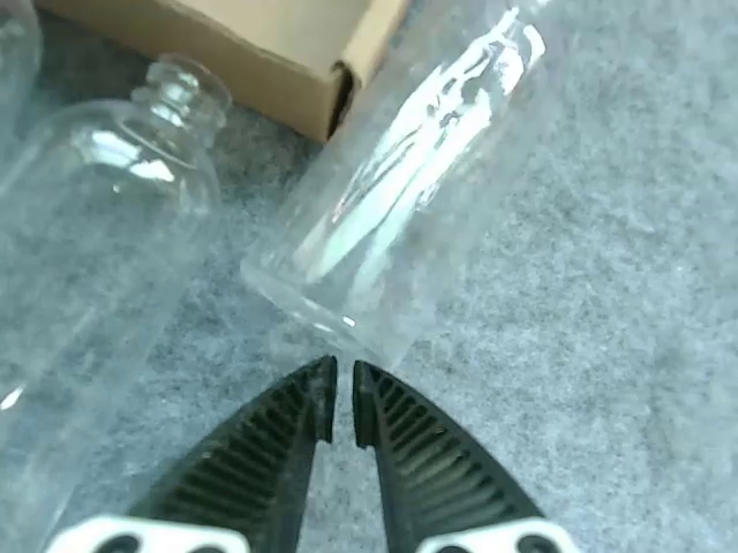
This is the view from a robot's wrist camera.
Work out how far pixel <31, 372> is from the camera's viewpoint. Reply in plain English.
The depth is 12.2 centimeters.
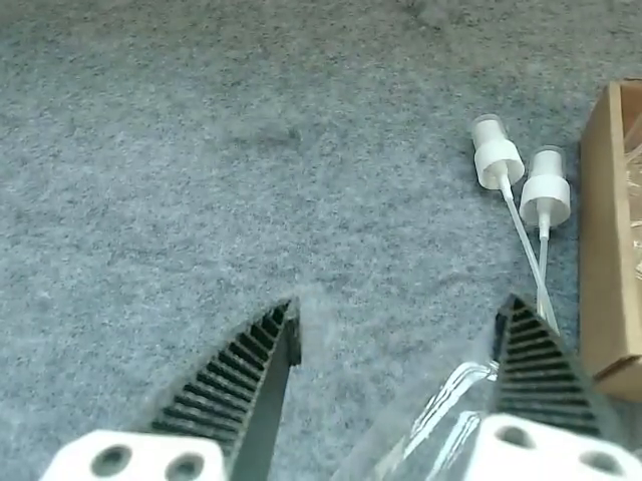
Work out how far pixel <257, 54> is from the camera's viewpoint. Reply in plain English.
The depth is 31.8 centimeters.
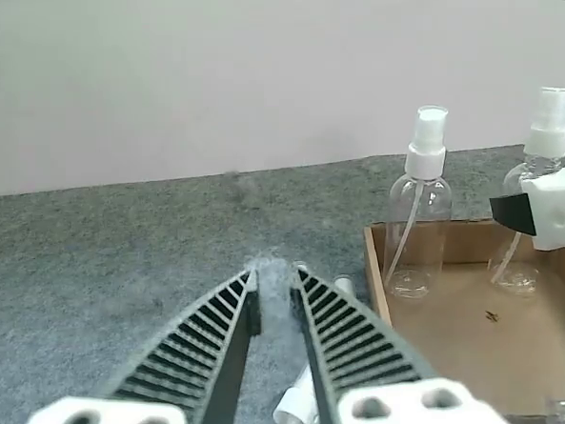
Work out how far pixel <38, 69> is from the camera's viewpoint. Reply in plain English.
The depth is 41.8 centimeters.
